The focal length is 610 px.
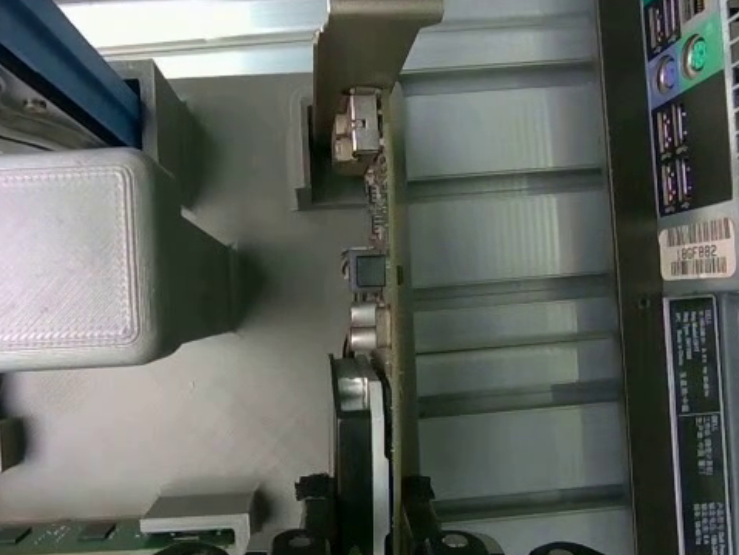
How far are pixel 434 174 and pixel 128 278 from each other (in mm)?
167

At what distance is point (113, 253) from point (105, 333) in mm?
10

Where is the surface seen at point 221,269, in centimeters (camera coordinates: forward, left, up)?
(17.6, 4.3, 0.2)

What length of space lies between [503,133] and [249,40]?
10.0 cm

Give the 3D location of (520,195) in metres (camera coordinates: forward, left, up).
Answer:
(0.232, -0.056, 0.031)

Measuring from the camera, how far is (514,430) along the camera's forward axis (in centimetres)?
22.9

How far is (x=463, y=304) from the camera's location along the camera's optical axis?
0.751ft

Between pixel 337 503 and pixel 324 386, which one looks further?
pixel 324 386

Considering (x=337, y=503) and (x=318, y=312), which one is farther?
(x=318, y=312)

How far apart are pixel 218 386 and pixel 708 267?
0.165 m

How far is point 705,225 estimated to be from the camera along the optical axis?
0.191m

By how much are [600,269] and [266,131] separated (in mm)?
134

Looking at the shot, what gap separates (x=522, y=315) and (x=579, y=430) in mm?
49

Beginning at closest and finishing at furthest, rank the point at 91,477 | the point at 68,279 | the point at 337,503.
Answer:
the point at 68,279, the point at 337,503, the point at 91,477

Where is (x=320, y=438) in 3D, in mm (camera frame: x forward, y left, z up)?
(219, 18, -59)

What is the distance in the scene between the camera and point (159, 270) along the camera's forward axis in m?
0.080

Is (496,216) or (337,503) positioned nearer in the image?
(337,503)

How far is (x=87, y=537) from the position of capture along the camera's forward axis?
192 mm

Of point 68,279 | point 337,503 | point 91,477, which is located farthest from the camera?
point 91,477

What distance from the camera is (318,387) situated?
0.720 feet

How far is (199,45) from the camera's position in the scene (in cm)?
22.5

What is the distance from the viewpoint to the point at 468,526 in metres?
0.225

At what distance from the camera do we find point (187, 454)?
214 millimetres
